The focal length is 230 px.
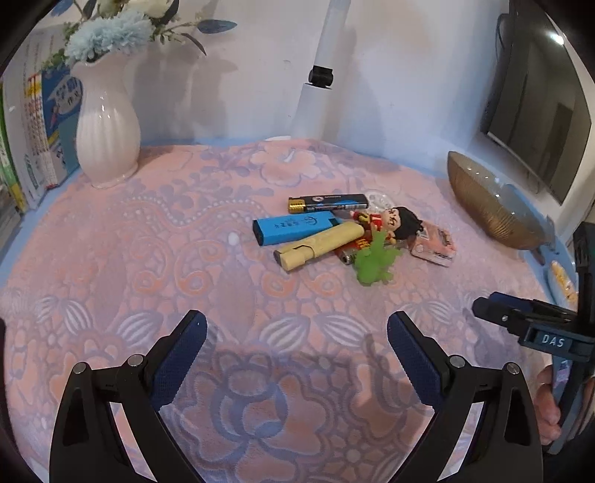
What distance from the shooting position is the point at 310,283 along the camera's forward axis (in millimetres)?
170

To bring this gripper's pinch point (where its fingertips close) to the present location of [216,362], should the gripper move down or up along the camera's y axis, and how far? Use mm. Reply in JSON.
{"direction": "down", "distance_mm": 32}

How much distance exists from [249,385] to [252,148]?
28.1 centimetres

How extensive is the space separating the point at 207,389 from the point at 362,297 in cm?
12.7

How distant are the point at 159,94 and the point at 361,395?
1.587 ft

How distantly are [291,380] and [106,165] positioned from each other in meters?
0.290

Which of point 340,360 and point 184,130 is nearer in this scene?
point 340,360

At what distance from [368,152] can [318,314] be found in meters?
0.396

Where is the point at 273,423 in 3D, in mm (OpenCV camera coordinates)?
(-12, 95, 98)

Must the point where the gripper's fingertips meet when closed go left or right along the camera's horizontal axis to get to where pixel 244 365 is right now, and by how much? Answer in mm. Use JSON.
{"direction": "left", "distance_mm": 29}

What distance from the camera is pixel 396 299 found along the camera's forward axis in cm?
17.1

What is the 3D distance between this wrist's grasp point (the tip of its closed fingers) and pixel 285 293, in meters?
0.030

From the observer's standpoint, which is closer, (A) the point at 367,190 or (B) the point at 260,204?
(B) the point at 260,204

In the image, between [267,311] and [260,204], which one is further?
[260,204]

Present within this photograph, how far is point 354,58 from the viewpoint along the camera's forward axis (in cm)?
28.6

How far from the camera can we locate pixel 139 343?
0.111m

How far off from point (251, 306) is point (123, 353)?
95mm

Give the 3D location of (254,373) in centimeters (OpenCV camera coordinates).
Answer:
(-2.4, 7.3, 11.7)

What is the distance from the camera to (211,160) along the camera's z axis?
0.873 feet

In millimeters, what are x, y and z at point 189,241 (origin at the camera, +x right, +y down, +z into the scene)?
(-87, -6, 175)

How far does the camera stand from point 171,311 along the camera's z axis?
0.132 metres

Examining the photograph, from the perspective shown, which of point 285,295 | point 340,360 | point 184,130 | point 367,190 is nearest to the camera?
point 340,360

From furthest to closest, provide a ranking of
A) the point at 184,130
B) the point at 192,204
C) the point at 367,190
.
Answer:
the point at 184,130 > the point at 367,190 > the point at 192,204

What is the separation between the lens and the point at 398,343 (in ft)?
0.305

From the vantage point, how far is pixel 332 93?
1.098 ft

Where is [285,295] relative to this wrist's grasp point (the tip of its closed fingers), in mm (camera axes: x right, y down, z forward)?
(-6, -2, 28)

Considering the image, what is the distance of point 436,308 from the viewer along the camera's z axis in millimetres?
171
